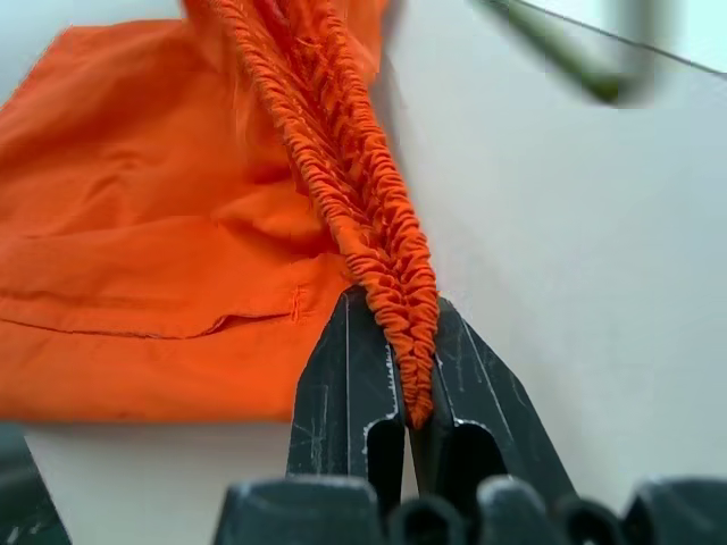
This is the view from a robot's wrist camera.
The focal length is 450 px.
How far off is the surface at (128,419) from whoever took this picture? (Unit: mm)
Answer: 148
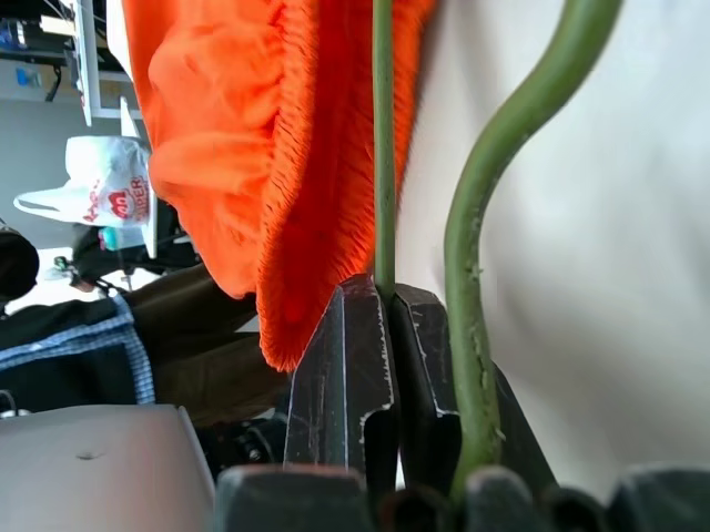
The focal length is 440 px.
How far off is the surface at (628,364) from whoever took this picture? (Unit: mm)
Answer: 94
